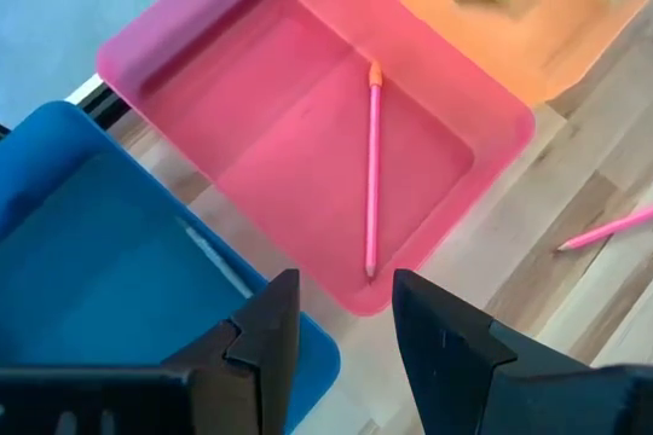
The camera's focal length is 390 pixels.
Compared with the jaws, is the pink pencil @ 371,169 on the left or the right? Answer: right
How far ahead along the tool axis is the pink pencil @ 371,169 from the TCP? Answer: 21.7cm
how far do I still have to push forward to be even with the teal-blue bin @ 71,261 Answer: 17.1cm
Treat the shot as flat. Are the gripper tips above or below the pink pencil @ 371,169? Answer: below
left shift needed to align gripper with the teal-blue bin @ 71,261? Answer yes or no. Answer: yes
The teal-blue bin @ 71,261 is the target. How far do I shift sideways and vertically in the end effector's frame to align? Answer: left 19.8cm and down 7.5cm
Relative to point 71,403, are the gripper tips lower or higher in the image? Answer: higher
